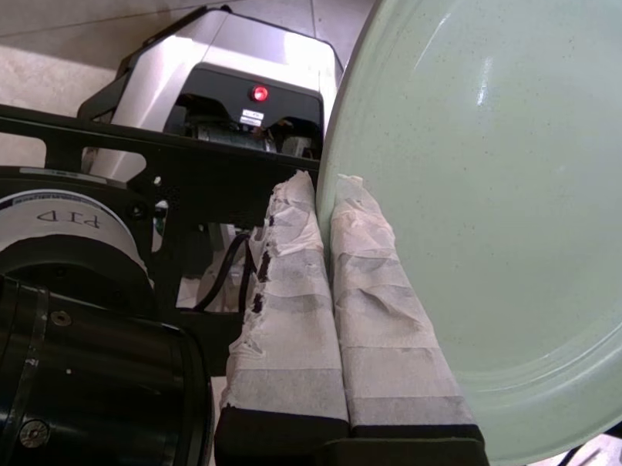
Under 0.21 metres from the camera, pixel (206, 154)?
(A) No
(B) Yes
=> (A)
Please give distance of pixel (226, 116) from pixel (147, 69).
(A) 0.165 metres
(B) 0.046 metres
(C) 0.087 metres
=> (A)
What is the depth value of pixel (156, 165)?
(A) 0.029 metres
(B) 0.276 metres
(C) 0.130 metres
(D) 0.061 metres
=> (B)
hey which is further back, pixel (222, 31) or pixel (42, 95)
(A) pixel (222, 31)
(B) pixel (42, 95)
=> (B)
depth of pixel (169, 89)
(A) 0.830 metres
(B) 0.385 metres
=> (A)
